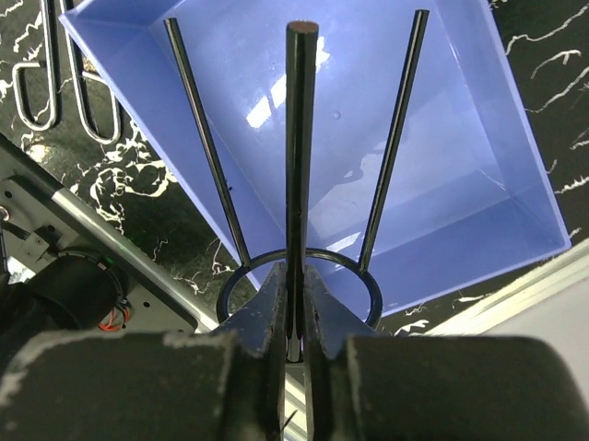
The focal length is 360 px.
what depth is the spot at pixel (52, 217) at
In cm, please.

Around 29.5 cm

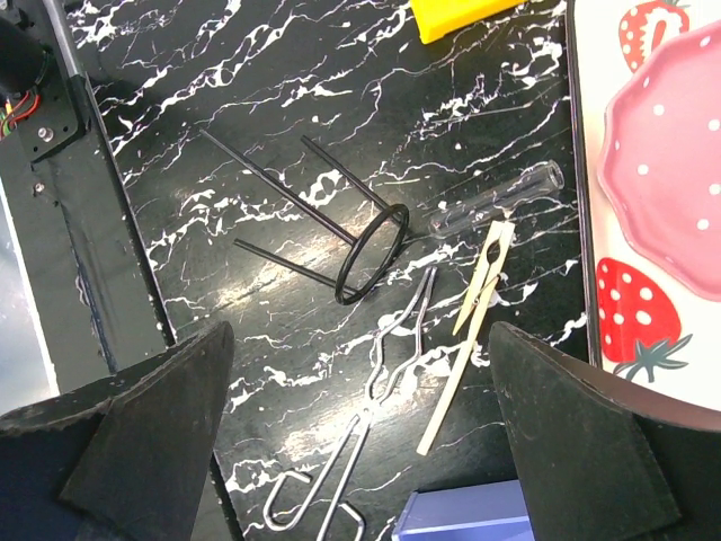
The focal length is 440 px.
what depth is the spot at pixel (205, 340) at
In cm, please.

Around 12.3 cm

